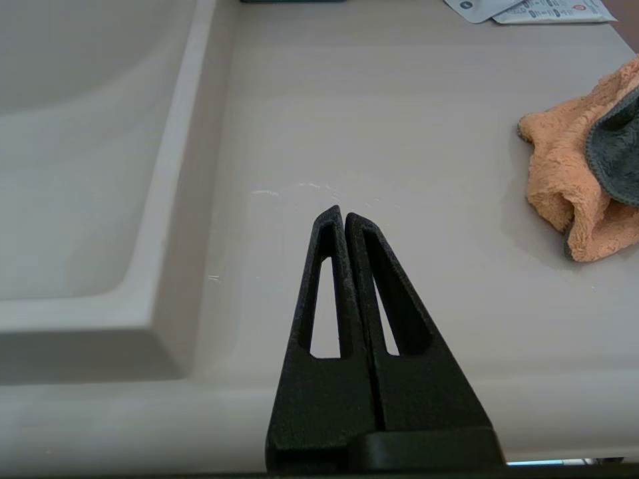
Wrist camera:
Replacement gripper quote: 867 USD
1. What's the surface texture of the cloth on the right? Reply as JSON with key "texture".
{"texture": "fluffy"}
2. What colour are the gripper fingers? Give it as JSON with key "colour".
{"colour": "black"}
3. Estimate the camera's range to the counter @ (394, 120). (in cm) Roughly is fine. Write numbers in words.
Thirty-three centimetres
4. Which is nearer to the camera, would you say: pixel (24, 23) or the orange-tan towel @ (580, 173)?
The orange-tan towel @ (580, 173)
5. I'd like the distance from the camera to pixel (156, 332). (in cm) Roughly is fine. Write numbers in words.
Nineteen centimetres
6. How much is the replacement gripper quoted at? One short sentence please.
The replacement gripper is quoted at 867 USD.
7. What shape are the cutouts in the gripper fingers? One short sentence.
The cutouts are long, narrow and roughly triangular, tapering toward the fingertips.
